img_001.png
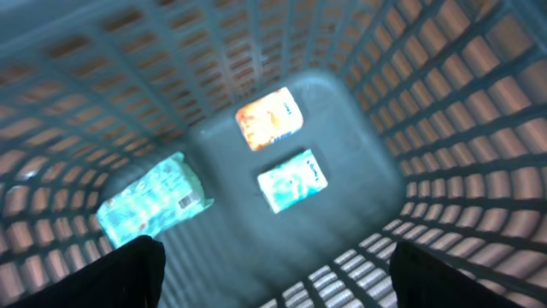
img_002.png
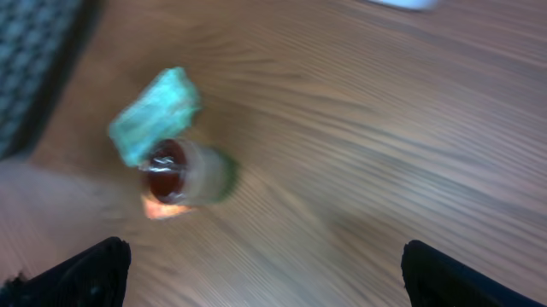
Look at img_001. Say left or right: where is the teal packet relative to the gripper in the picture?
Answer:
Left
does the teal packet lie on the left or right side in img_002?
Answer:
Left
